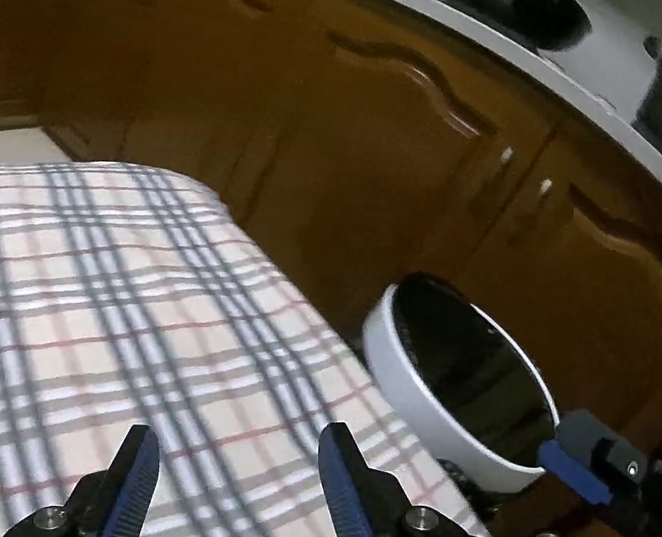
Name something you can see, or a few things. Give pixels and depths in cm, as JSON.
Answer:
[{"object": "plaid-covered table", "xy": [125, 279], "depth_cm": 26.2}]

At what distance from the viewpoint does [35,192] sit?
0.277 metres

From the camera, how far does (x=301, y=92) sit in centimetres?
75.1

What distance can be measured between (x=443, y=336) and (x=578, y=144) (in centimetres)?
36.0

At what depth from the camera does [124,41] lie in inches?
37.32

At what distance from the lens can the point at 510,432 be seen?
0.386 meters

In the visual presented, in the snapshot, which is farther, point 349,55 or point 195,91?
point 195,91

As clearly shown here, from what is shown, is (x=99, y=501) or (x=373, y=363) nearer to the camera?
(x=99, y=501)

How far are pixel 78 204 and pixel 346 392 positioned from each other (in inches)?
9.23

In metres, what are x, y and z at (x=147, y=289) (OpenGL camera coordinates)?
(-0.114, -0.012, -0.264)

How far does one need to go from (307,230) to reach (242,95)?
11.56 inches

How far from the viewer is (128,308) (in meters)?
0.244

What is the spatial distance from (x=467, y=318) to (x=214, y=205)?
26.3 centimetres

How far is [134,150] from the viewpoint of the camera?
40.18 inches

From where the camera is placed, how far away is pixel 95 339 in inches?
8.47

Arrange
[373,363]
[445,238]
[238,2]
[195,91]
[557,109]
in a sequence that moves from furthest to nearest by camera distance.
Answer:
[195,91]
[238,2]
[445,238]
[557,109]
[373,363]

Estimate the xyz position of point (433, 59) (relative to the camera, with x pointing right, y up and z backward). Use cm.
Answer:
(16.8, 31.6, -62.0)

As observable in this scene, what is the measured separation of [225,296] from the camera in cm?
29.4
